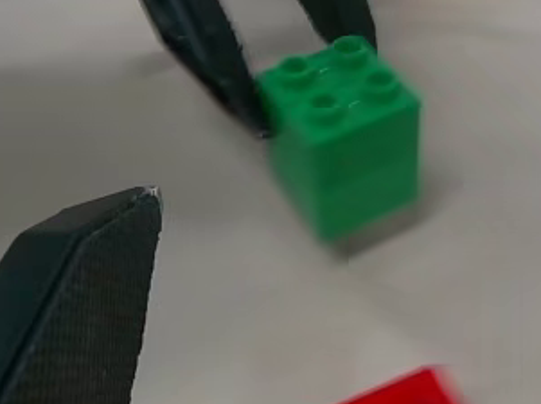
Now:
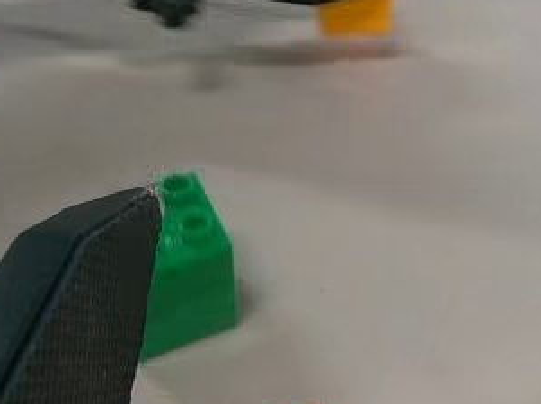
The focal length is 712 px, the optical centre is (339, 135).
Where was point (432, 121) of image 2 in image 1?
[513, 44]
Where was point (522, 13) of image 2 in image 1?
out of view
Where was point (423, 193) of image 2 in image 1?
[510, 123]
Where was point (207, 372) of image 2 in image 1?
[304, 321]
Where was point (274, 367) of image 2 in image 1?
[370, 314]
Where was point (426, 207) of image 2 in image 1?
[515, 138]
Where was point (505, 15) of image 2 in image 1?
out of view
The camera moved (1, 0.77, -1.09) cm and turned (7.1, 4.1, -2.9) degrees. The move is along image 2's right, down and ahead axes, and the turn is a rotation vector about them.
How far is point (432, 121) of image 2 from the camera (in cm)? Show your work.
Same point in image 1: (513, 44)
Lens distortion: small
Without the rotation = (513, 44) rotated by (-7.1, -4.1, 2.9) degrees = (461, 141)
Shift in x = 461 - 432 = 29 px
Pixels from centre = 461 - 339 = 122 px
Depth = (focal length × move right - pixels from centre × move ahead) / shift = (712 × 1 - 122 × (-1.09)) / 29 = (712 - (-132.98)) / 29 = 844.98 / 29 = 29.1 cm
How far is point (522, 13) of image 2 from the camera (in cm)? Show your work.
Same point in image 1: out of view, so can't triangulate
Depth ≈ 35.9 cm
